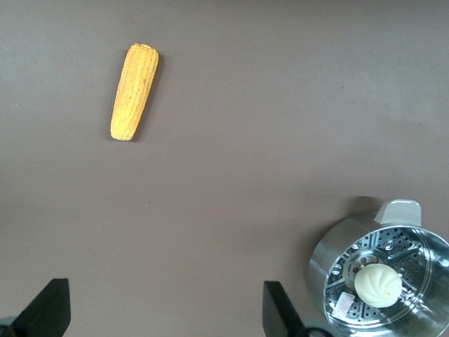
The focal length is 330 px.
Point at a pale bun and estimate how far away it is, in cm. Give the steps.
Pixel: (377, 284)
Opposite edges: (368, 305), (387, 265)
Apparent size = √((387 - 368)² + (305 - 265)²) = 44 px
Physical size ≈ 8.0 cm
Depth = focal length · physical size / apparent size = 330 · 8.0 / 44 = 60.0 cm
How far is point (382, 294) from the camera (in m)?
0.574
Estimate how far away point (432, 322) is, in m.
0.575
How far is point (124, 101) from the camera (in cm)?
52.4
